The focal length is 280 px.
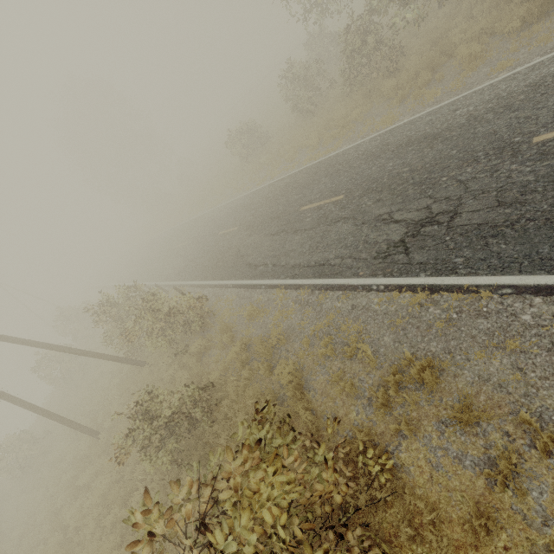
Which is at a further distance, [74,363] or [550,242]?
[74,363]

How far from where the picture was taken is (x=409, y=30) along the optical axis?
15.0 m

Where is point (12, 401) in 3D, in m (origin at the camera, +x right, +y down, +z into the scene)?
(-10.31, 4.84, 10.80)

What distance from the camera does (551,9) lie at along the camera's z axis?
8.82 meters

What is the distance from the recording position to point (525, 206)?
552 centimetres

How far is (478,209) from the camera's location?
20.3ft

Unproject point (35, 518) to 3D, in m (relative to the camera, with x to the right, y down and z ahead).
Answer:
(-10.95, 10.99, 12.59)

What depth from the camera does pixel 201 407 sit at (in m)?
8.36

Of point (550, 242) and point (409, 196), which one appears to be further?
point (409, 196)

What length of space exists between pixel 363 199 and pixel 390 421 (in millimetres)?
6715

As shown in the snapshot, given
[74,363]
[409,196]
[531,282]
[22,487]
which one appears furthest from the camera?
[74,363]

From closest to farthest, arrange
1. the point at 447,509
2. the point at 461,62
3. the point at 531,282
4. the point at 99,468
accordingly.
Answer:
the point at 447,509, the point at 531,282, the point at 461,62, the point at 99,468

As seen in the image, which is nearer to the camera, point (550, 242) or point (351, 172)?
point (550, 242)

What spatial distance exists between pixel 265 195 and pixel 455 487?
1466 cm

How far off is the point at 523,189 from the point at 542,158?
82cm

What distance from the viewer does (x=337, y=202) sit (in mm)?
10219

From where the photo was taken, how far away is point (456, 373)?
16.1 feet

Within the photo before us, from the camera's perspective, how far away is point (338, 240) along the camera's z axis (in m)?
8.96

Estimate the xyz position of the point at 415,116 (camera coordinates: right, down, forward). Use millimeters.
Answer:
(5129, -5928, 10227)

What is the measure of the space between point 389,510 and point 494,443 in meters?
2.12
